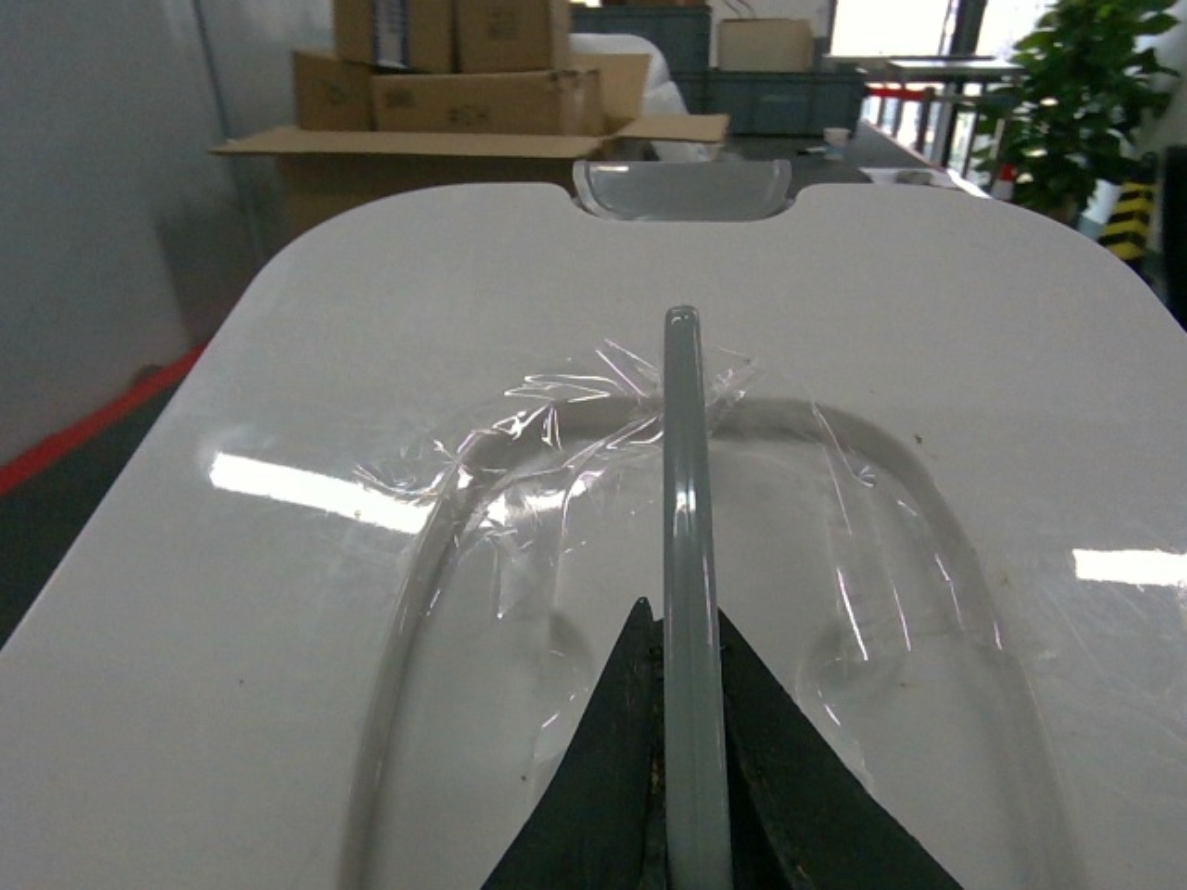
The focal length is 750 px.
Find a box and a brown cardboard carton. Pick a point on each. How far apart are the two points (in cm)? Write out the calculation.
Box: pixel (538, 102), depth ~ 94.4 cm
Brown cardboard carton: pixel (331, 88), depth ~ 99.6 cm
Gap in the image plane ~ 28.7 cm
Depth gap = 99.6 - 94.4 = 5.2 cm
Straight-line distance = sqrt(gap in the image plane**2 + depth gap**2) = sqrt(28.7**2 + 5.2**2) = 29.2 cm
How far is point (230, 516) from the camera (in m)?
0.14
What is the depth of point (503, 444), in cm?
15.0
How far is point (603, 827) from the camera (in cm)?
6.3
